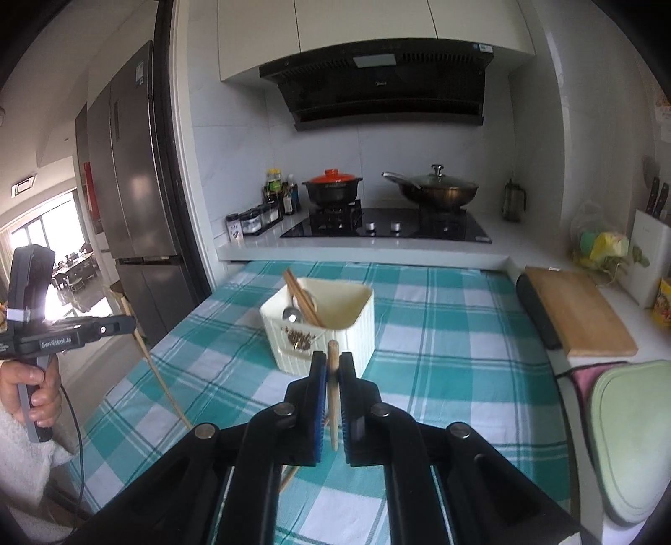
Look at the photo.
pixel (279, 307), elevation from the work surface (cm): 10.3
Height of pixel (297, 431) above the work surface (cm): 27.4
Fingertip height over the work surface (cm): 24.8
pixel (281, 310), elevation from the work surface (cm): 9.6
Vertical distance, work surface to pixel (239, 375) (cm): 0.0
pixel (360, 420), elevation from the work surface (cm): 27.2
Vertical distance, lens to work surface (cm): 34.4
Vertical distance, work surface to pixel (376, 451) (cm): 26.9
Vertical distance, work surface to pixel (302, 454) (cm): 27.4
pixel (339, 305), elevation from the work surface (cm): 8.2
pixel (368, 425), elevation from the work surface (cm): 27.0
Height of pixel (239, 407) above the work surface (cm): 0.0
